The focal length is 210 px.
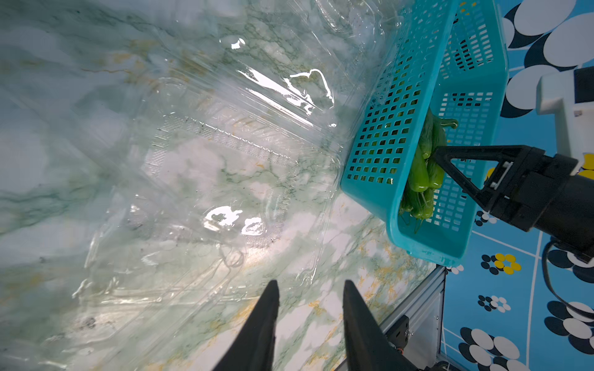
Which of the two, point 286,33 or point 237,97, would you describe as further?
point 286,33

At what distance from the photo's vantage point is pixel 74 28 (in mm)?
126

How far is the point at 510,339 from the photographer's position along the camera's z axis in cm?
49.4

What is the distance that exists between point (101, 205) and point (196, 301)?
4.25 inches

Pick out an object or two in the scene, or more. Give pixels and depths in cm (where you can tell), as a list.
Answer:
- aluminium frame rail (415, 305): 48.1 cm
- empty clear clamshell container (225, 161)
- basket wall (385, 129): 23.8 cm

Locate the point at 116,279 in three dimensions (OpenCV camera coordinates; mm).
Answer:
(-141, 72, 153)

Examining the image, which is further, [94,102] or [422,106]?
[422,106]

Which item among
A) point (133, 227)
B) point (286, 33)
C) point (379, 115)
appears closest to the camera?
point (133, 227)

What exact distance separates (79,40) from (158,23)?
46mm

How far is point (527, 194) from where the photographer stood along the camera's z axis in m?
0.18

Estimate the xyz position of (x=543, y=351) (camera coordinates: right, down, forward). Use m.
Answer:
(0.516, 0.364, 0.453)

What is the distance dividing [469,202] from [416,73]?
0.798 feet

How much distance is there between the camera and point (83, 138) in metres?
0.13

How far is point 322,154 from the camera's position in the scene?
0.856 feet

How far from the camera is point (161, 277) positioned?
0.17 meters

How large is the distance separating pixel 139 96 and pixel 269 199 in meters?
0.13

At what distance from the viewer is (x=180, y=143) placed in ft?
0.55

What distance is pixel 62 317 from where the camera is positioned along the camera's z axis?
0.14 metres
